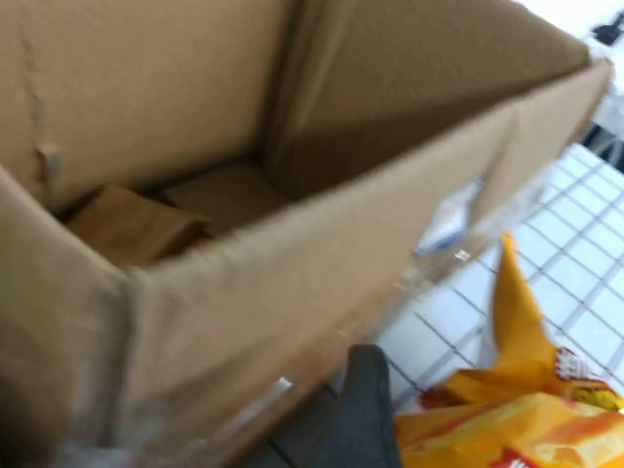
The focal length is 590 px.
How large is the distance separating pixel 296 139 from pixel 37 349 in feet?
1.011

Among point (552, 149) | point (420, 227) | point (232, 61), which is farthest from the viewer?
point (232, 61)

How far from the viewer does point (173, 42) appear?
0.303 metres

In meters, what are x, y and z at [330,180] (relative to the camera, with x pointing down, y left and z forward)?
(-0.042, -0.015, 0.399)

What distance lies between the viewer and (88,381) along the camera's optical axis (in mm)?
102

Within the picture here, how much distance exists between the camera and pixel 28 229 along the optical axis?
0.310 ft

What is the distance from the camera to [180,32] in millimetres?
302

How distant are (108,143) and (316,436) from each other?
0.188 metres

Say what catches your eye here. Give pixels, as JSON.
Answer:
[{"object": "bag", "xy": [507, 429]}]

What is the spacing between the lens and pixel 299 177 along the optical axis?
41.1cm

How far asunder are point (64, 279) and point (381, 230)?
3.19 inches

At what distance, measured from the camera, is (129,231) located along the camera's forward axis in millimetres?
312

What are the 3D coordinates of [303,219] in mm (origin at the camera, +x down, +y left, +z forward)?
(-4, 1, 117)

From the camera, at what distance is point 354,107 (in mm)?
362

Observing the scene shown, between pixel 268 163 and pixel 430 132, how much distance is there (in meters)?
0.127

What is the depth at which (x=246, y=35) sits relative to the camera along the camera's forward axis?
34.1cm

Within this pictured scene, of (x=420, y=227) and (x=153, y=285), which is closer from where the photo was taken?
(x=153, y=285)

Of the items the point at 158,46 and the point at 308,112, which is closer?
the point at 158,46
